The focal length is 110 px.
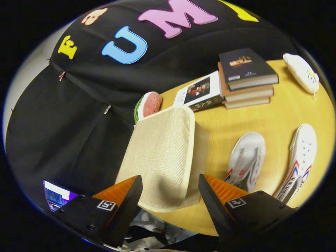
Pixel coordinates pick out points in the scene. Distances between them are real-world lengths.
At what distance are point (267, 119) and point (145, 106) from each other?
57.3cm

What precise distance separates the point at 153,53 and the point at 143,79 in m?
0.265

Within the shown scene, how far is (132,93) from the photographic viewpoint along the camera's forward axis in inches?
38.36

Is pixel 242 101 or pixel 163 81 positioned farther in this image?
pixel 163 81

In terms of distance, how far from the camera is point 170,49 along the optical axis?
549 mm

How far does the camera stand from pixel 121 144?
1.140 m

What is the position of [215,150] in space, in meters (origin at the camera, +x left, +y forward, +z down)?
(-0.148, 0.330, 0.086)

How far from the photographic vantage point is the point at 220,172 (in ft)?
0.908

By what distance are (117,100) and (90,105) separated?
307 mm

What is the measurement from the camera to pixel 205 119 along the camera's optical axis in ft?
1.392

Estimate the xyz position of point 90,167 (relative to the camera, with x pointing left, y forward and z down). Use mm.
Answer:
(743, 844, 437)

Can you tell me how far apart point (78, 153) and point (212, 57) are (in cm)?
136.3

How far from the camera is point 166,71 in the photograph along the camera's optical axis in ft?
2.345

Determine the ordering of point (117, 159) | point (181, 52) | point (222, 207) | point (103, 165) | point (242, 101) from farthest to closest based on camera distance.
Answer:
1. point (117, 159)
2. point (103, 165)
3. point (181, 52)
4. point (242, 101)
5. point (222, 207)

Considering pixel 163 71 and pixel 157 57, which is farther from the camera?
pixel 163 71

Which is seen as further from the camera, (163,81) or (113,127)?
(113,127)

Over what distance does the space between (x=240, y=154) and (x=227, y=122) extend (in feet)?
0.514

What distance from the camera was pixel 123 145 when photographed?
3.776 ft

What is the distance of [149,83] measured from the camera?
0.841 meters

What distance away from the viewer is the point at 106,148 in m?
1.023

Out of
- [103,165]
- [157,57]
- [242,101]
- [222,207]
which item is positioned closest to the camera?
[222,207]

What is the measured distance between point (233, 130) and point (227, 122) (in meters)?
0.043

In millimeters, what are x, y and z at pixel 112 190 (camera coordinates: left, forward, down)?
(58, 90, 75)
